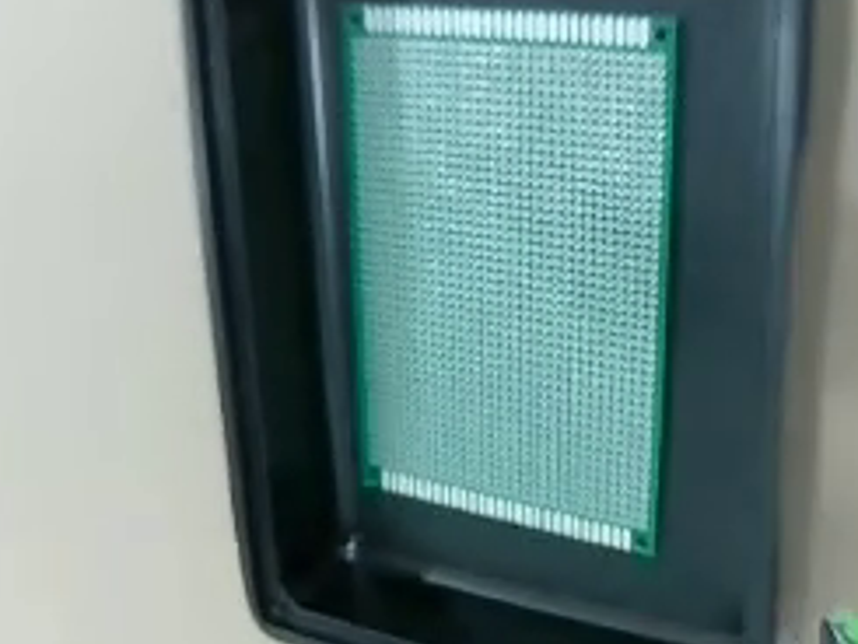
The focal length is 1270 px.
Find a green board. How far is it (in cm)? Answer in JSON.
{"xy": [509, 274], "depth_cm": 28.1}
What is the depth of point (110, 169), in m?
0.33
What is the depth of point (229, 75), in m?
0.27
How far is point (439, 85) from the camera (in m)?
0.28
